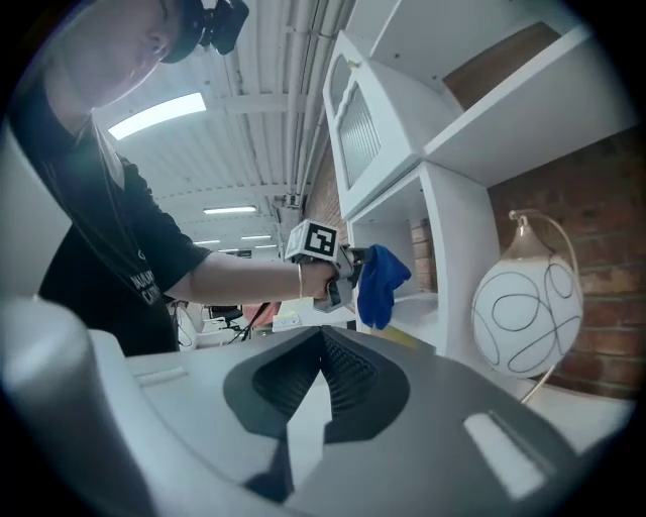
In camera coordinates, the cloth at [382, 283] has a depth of 300mm.
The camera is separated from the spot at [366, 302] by 312mm.
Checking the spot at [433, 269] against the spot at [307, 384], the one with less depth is the spot at [307, 384].
